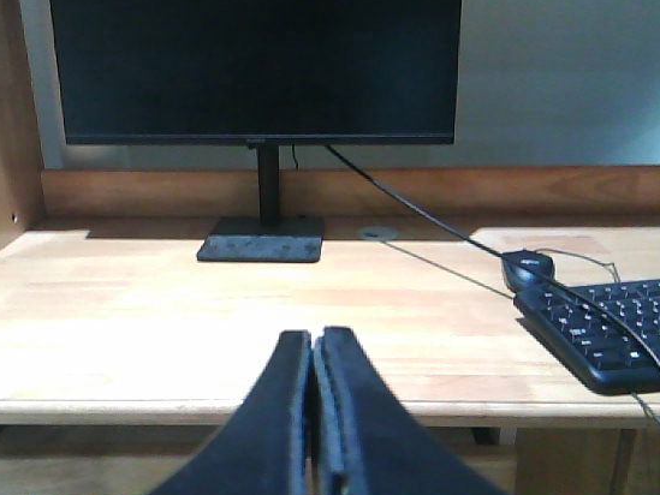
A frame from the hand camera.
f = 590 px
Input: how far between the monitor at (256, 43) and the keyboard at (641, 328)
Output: Roughly 55.7 cm.
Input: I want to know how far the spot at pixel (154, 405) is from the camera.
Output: Roughly 52.4 cm.
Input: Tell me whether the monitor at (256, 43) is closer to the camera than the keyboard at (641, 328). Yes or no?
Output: No.
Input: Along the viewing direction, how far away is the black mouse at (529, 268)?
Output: Roughly 67.6 cm.
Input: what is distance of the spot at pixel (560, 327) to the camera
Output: Roughly 59.1 cm.
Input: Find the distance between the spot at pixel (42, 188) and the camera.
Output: Roughly 98.6 cm.
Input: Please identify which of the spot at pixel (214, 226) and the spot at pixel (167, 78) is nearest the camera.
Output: The spot at pixel (167, 78).
